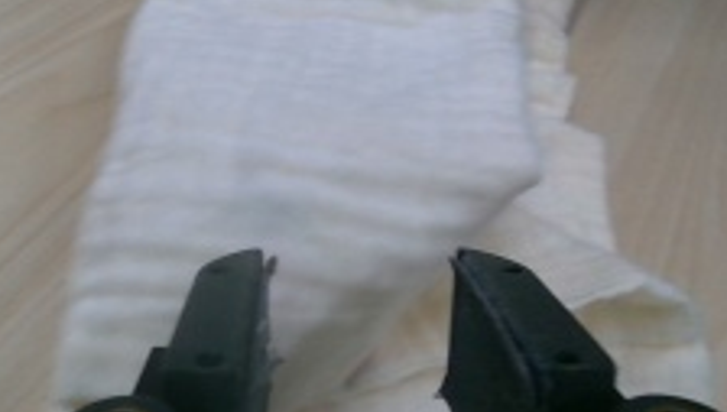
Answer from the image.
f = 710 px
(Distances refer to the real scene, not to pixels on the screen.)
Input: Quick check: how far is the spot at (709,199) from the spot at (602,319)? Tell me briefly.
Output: Roughly 69 mm in a straight line.
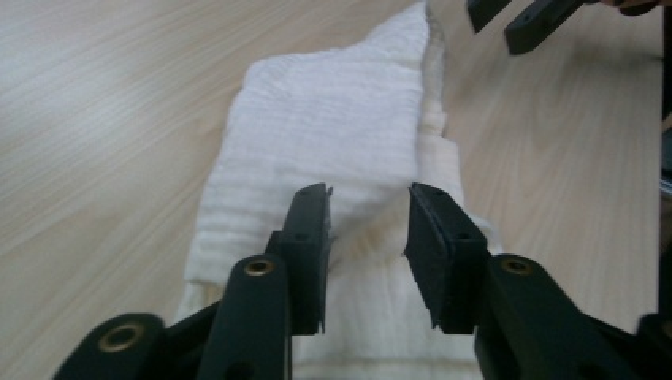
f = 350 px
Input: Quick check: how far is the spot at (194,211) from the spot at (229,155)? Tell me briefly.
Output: Roughly 34 mm in a straight line.
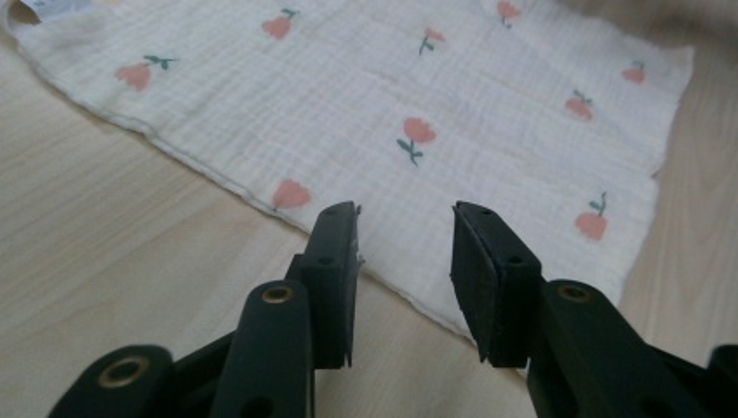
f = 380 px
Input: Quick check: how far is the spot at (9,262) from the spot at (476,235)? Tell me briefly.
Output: Roughly 151 mm in a straight line.
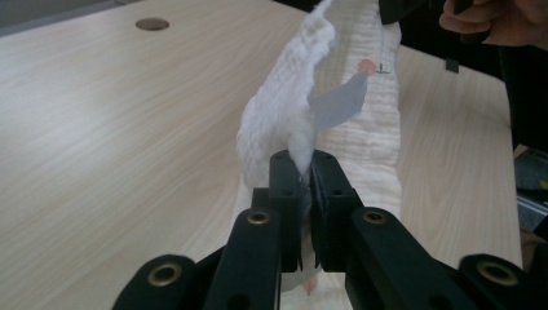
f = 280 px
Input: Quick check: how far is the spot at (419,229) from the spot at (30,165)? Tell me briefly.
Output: Roughly 325 mm in a straight line.
